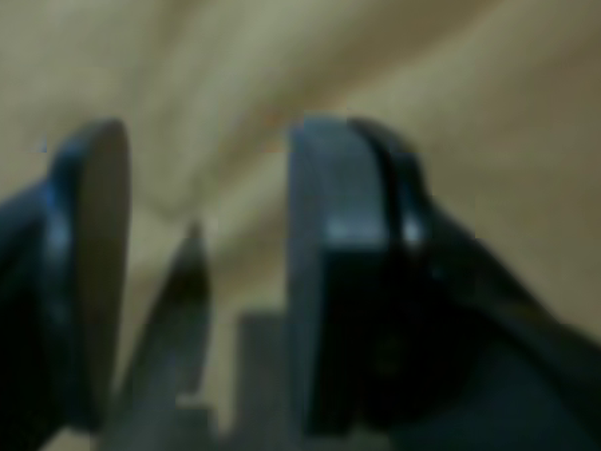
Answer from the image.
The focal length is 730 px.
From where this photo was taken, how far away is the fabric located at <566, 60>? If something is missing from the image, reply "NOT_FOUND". 21.0 centimetres
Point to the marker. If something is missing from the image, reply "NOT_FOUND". NOT_FOUND
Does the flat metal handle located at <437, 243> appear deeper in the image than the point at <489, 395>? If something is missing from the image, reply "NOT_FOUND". NOT_FOUND
